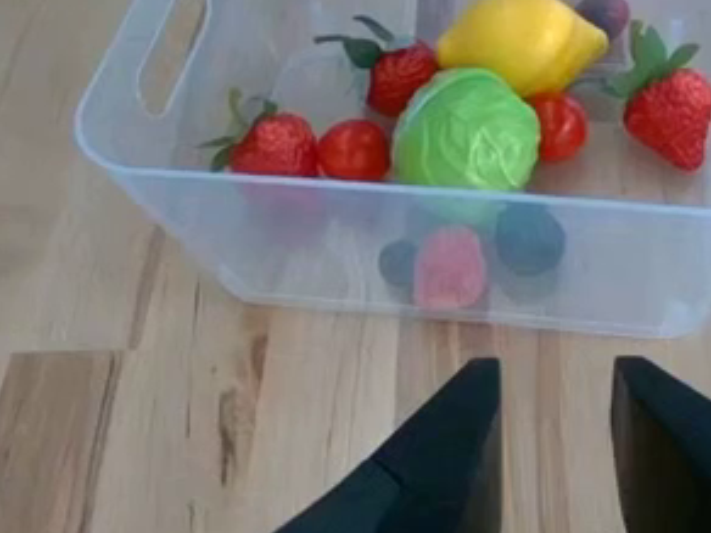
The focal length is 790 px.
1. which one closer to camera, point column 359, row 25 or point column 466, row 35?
point column 466, row 35
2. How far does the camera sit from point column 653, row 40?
28.7 cm
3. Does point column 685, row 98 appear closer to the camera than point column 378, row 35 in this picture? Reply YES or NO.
YES
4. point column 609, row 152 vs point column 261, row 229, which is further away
point column 609, row 152
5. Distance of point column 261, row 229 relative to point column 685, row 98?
15.5 cm
